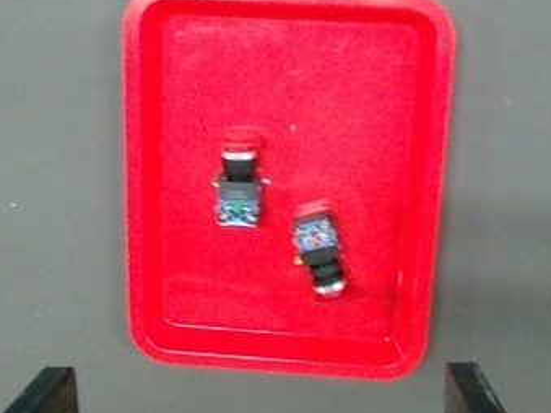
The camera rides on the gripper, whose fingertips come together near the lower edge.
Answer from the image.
### fingers to the red tray at x=340, y=75 how far
(A) 146.5 cm (B) 94.7 cm (C) 61.3 cm (D) 39.6 cm
D

